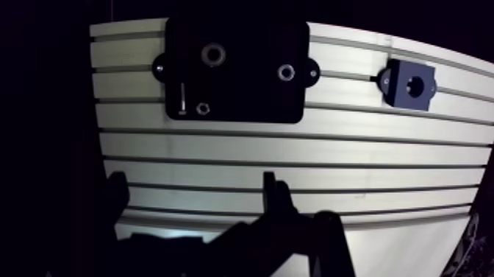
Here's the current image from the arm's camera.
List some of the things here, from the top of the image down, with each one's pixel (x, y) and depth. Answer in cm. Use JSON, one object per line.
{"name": "metal ring", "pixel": [205, 58], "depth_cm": 37.4}
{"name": "metal ring", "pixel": [284, 67], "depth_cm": 38.7}
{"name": "black block with hole", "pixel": [403, 84], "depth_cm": 37.6}
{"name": "metal bolt", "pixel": [203, 108], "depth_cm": 40.4}

